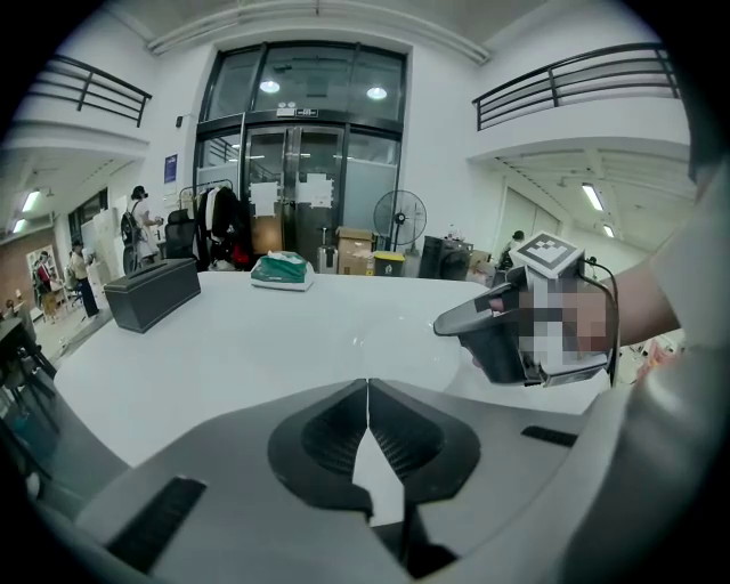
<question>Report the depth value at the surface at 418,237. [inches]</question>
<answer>108.3in.</answer>
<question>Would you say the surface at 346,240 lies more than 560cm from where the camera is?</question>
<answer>No.</answer>
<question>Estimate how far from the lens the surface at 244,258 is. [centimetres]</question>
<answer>229.4cm.</answer>
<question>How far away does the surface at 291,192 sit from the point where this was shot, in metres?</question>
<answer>2.411m.</answer>
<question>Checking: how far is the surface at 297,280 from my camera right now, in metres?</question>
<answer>0.415m.</answer>
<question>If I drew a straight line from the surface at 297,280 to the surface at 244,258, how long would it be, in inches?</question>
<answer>100.5in.</answer>
